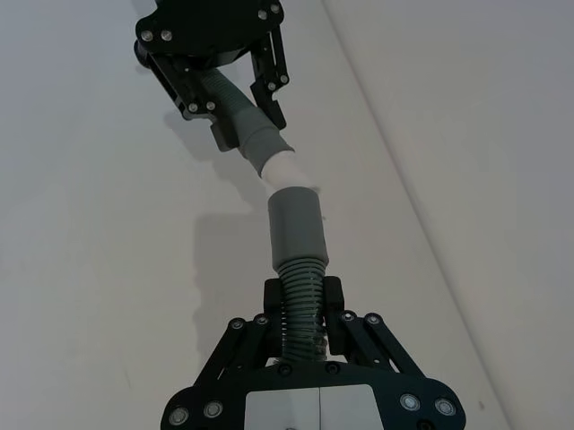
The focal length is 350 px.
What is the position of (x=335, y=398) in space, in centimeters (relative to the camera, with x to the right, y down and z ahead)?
(1.4, 5.3, 10.2)

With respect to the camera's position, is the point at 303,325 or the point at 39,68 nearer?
the point at 303,325

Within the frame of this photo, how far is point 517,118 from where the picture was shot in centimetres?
35.9

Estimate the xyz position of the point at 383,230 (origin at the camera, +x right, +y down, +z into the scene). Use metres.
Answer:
(0.105, 0.017, 0.393)

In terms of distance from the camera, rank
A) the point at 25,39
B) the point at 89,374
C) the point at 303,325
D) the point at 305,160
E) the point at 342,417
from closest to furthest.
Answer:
the point at 342,417, the point at 303,325, the point at 89,374, the point at 25,39, the point at 305,160

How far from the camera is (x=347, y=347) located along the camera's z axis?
14.5 centimetres

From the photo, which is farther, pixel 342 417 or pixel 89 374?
pixel 89 374

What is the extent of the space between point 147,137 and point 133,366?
0.18 metres

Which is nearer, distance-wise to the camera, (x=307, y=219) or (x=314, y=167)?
(x=307, y=219)

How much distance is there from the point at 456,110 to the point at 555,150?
0.11m

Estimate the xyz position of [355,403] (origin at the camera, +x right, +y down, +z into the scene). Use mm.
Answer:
(19, 54, 100)

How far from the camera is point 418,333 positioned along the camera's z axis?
36.0cm

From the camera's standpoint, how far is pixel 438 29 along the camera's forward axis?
0.40 m

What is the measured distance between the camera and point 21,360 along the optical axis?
0.19m

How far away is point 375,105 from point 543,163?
0.646ft

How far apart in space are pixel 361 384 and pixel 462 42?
410 millimetres

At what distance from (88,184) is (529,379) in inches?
18.87

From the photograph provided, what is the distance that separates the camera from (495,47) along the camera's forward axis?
36.5 centimetres

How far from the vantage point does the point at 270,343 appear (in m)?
0.14

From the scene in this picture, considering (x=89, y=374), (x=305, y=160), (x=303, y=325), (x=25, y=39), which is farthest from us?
(x=305, y=160)

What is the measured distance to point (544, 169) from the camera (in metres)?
0.35

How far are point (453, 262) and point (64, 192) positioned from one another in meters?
0.39

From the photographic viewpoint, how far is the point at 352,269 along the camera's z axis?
35.2 centimetres
